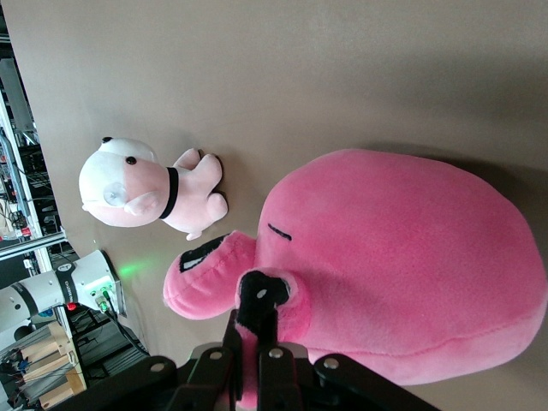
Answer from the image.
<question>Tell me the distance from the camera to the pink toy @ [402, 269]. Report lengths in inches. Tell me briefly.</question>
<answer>The pink toy @ [402, 269] sits about 6.7 in away.</answer>
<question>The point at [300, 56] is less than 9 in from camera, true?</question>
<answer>no</answer>
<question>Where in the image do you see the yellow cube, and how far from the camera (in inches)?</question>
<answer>No yellow cube in view, so I can't say.</answer>
